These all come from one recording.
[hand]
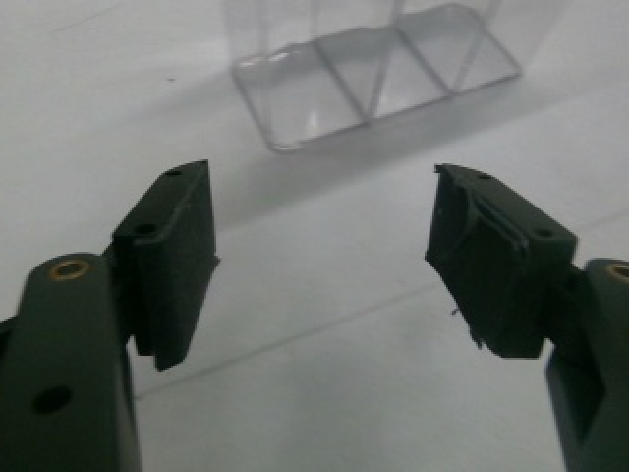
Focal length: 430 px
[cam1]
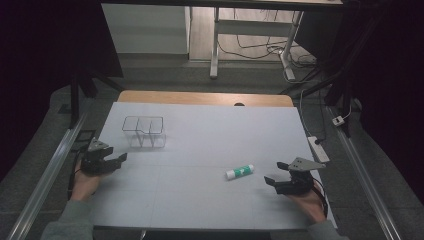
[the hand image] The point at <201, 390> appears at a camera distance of 0.13 meters.
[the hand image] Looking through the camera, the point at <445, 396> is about 0.13 meters away.
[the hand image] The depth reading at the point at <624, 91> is 0.20 meters.
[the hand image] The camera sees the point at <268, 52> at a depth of 0.20 meters.
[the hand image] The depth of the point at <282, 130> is 0.17 meters.
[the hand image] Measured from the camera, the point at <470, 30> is 0.21 meters away.
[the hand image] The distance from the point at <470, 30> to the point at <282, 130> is 0.11 meters.
